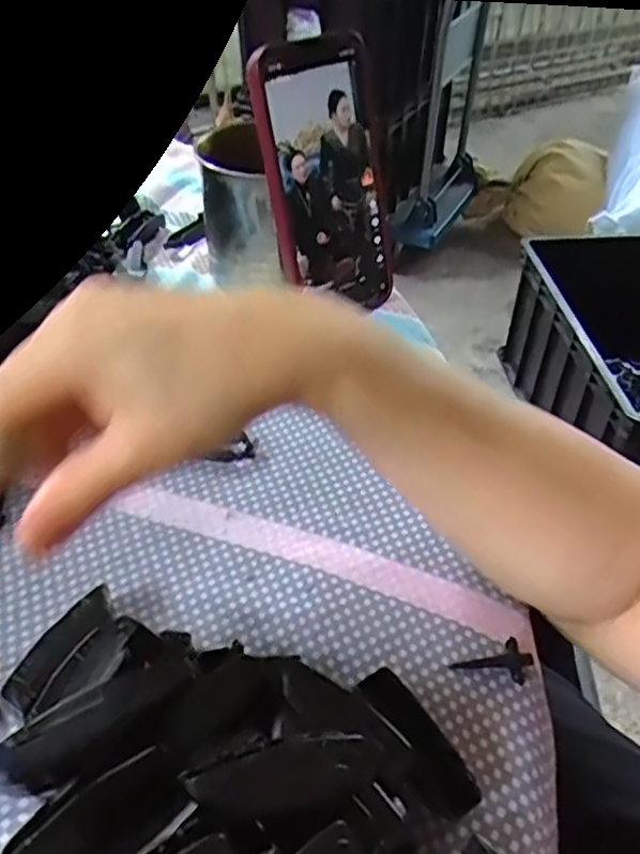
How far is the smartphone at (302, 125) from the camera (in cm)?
41.2
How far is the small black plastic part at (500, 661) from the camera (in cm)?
27.6
